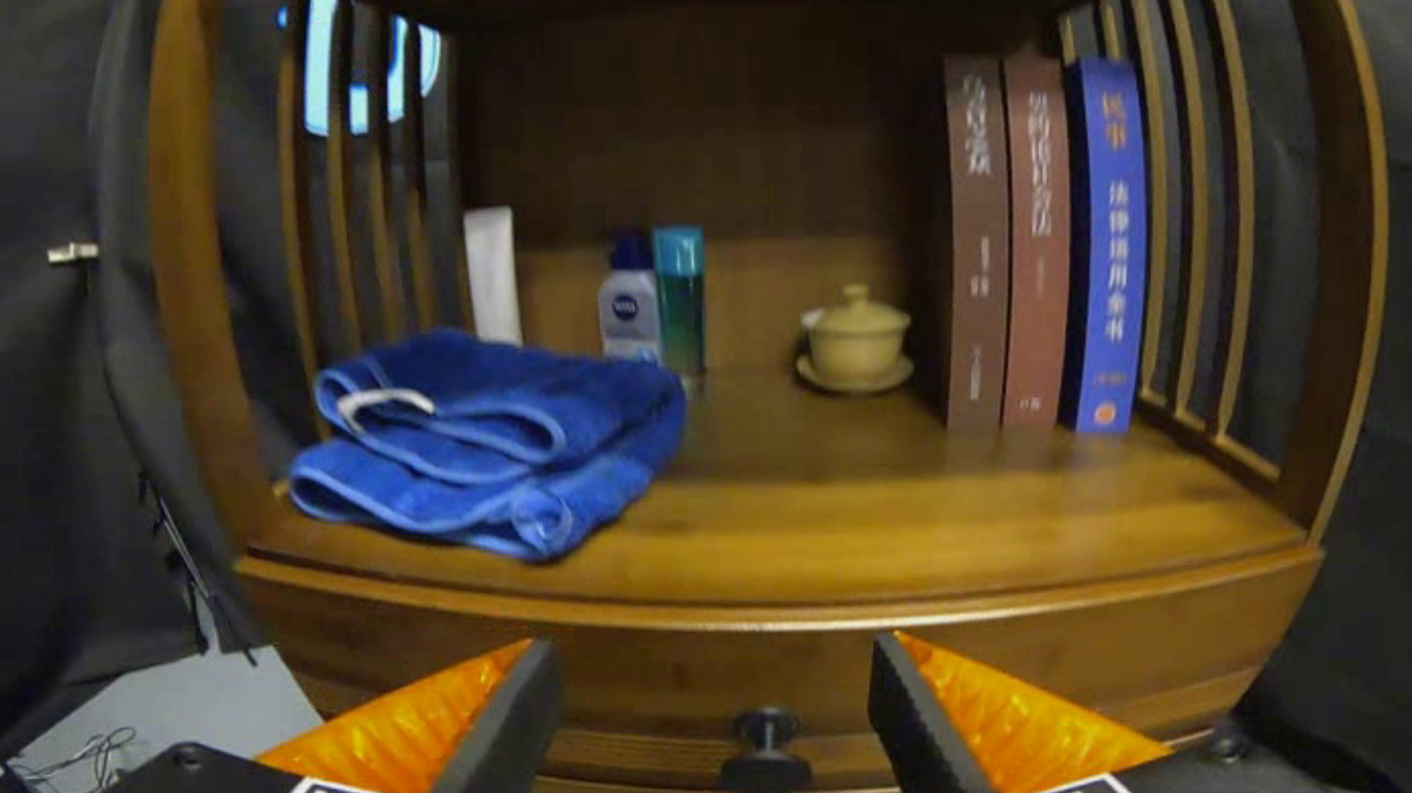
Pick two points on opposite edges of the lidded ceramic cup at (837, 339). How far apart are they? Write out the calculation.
Physical size: about 7.6 cm
Opposite edges: (800, 339), (904, 339)
Apparent size = 904 - 800 = 104 px
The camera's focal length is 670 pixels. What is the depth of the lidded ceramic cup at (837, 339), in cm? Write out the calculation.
Distance = focal length * physical size / apparent size = 670 * 7.6 / 104 = 49.0 cm
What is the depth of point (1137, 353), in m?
0.358
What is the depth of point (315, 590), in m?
0.247
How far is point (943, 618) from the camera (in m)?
0.223
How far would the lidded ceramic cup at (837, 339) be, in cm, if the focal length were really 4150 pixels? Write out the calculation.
Distance = focal length * physical size / apparent size = 4150 * 7.6 / 104 = 303.3 cm
